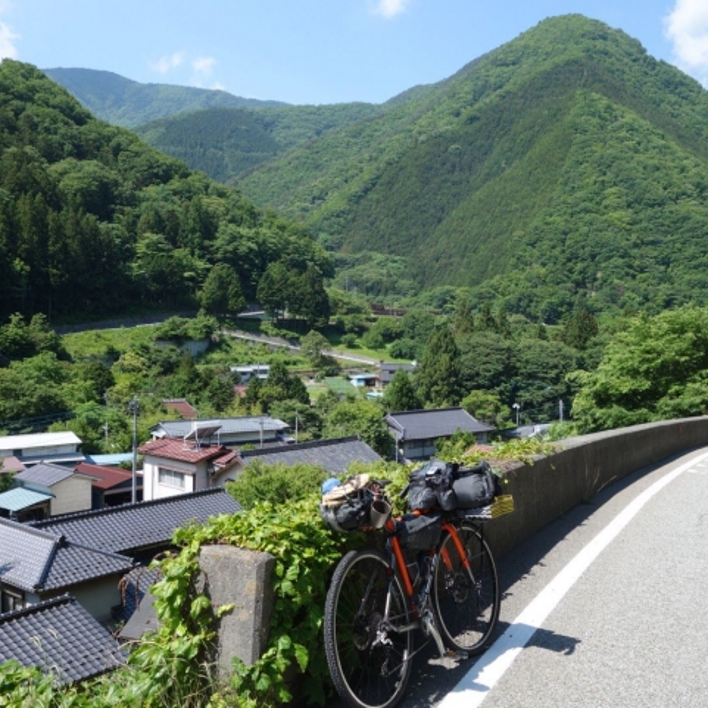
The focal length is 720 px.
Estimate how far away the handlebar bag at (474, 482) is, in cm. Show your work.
Opposite edges: (454, 493), (498, 479)
Real span: about 22.4 cm
Span in the image = sqrt((498 - 454)^2 + (493 - 479)^2) = 46 px
Depth = focal length * real span / span in the image = 720 * 22.4 / 46 = 350.6 cm
